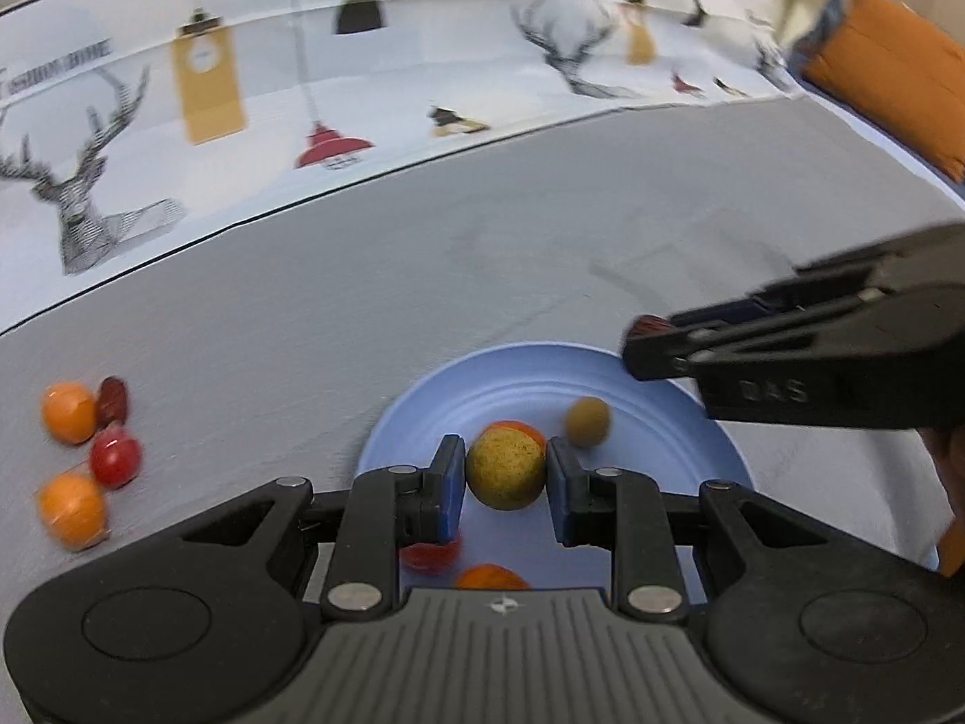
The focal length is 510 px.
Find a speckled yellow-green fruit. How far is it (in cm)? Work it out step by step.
Position in the image: (506, 465)
Opposite edges: (505, 510), (507, 420)
Apparent size = √((507 − 505)² + (510 − 420)²) = 90 px
Physical size ≈ 2.7 cm
Distance from the camera = focal length × physical size ÷ apparent size = 510 × 2.7 ÷ 90 = 15.3 cm
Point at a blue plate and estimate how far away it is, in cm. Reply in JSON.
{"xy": [660, 409], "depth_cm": 27.8}
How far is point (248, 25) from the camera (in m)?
0.379
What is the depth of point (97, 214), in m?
0.333
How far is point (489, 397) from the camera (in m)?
0.276
